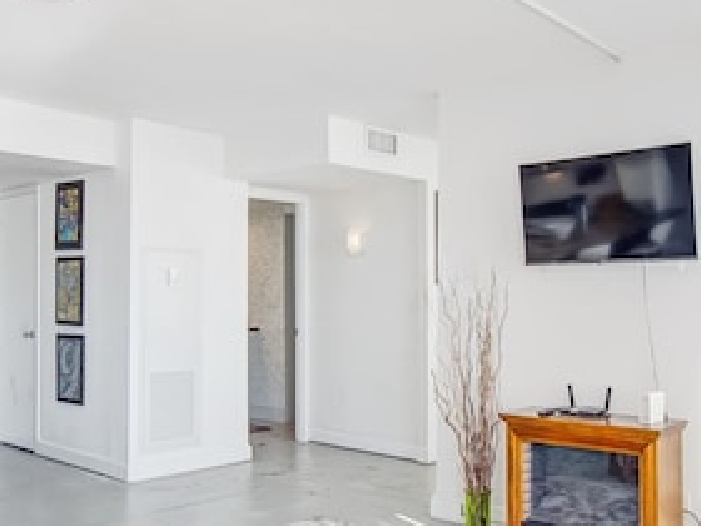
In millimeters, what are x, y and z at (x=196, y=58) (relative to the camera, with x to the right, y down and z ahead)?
(-805, -1074, 4335)

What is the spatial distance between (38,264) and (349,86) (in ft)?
11.0

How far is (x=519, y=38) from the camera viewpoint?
3854 millimetres

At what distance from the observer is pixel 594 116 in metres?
4.20

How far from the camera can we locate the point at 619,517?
143 inches

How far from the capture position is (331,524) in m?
4.52

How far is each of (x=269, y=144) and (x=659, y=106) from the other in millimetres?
2857

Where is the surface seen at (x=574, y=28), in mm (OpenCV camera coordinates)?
(1035, -1075, 3692)

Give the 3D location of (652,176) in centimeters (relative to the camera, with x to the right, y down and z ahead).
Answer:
(146, -42, 385)

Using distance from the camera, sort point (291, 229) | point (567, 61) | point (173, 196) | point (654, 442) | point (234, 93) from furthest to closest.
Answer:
1. point (291, 229)
2. point (173, 196)
3. point (234, 93)
4. point (567, 61)
5. point (654, 442)

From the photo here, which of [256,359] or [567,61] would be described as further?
[256,359]

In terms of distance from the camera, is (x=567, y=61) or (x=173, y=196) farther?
(x=173, y=196)

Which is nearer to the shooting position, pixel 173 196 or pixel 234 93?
pixel 234 93

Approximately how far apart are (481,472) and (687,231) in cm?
165

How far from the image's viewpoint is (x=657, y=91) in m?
3.97

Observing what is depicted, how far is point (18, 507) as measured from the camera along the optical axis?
16.3ft

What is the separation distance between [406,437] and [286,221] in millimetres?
2754

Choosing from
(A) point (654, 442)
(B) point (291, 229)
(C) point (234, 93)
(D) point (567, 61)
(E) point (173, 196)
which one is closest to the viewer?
(A) point (654, 442)

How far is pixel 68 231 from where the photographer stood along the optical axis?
20.8ft

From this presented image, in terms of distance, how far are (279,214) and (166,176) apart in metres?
2.63

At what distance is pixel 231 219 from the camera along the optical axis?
6372mm

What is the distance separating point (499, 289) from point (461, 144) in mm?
896

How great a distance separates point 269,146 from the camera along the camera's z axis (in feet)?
19.3
